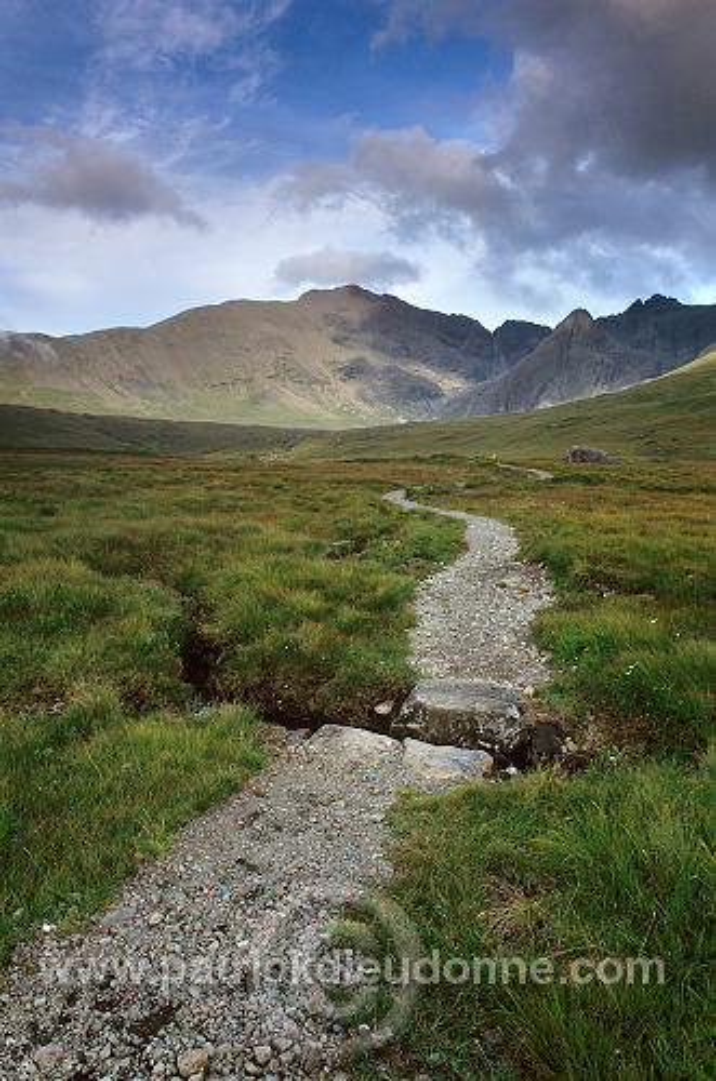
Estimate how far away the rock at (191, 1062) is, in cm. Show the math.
Edges: (177, 1064), (208, 1064)
Actual size ≈ 20.5 cm
Size in pixels = 208 - 177 = 31 px
Focal length ≈ 530 px
Depth = focal length × actual size / size in pixels = 530 × 20.5 / 31 = 350.5 cm
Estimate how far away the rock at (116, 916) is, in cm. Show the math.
Edges: (100, 921), (136, 910)
Actual size ≈ 33.5 cm
Size in pixels = √((136 - 100)² + (921 - 910)²) = 38 px
Depth = focal length × actual size / size in pixels = 530 × 33.5 / 38 = 467.2 cm
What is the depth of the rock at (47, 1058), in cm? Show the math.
Edges: (33, 1057), (62, 1057)
Actual size ≈ 19.2 cm
Size in pixels = 62 - 33 = 29 px
Depth = focal length × actual size / size in pixels = 530 × 19.2 / 29 = 350.9 cm
